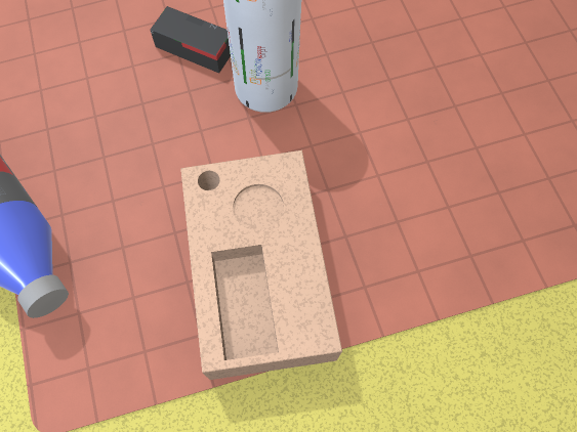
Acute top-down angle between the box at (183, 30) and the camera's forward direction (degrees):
65 deg
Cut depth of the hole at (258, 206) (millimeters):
3 mm
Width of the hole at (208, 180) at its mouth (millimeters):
16 mm
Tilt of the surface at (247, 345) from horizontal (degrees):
0 deg
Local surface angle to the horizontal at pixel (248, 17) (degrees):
90 deg
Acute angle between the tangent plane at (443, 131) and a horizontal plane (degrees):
0 deg
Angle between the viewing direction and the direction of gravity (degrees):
23 deg
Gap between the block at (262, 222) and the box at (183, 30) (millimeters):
109 mm
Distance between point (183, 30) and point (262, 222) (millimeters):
196 mm
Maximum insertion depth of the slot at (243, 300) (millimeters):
20 mm
